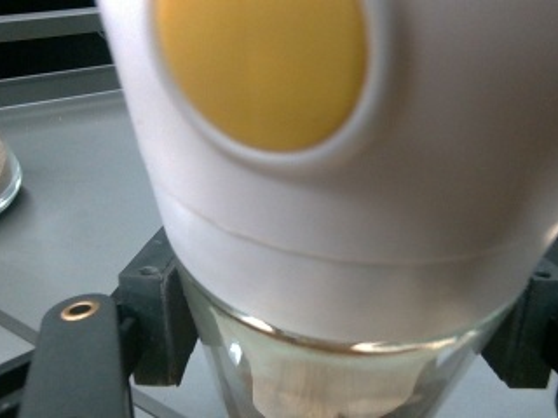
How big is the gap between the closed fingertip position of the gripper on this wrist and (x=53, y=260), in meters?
0.140

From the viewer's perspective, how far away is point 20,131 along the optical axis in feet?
0.871

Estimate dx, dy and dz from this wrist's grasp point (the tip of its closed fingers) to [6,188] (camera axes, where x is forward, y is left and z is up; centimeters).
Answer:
(9.4, 15.8, 1.7)

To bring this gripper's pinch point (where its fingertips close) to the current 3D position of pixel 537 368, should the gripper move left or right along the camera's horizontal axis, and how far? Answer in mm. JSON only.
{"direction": "right", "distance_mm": 40}

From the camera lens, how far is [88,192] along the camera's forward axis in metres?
0.220

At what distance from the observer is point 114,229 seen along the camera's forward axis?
0.199 m

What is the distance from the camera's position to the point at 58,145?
10.02 inches

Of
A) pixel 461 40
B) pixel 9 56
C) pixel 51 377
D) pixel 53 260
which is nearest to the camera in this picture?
pixel 461 40

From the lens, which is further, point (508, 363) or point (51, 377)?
point (508, 363)

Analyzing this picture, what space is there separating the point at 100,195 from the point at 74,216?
0.019 meters

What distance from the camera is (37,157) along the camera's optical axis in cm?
24.4

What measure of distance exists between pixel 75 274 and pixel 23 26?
0.195 metres

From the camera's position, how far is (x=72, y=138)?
260mm

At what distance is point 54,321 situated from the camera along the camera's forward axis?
6.5cm

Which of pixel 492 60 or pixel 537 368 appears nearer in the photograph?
pixel 492 60

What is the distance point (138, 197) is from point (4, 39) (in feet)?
0.529

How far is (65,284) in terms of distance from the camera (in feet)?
0.565

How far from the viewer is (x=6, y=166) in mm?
208

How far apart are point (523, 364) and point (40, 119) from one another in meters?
0.314

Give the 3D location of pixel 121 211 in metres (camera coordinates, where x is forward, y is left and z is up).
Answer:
(0.209, 0.086, -0.001)

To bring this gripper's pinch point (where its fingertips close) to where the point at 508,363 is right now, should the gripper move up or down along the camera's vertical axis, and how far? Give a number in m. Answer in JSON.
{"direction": "down", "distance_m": 0.026}

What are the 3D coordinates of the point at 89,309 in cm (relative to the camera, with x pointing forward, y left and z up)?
(6.9, 3.4, -1.8)

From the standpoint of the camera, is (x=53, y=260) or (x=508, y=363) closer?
(x=508, y=363)

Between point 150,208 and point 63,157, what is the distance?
0.080 metres

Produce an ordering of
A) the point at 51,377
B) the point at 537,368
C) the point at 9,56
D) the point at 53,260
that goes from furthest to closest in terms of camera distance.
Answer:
the point at 9,56
the point at 53,260
the point at 537,368
the point at 51,377

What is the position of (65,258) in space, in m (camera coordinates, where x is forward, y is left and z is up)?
(0.183, 0.102, -0.024)
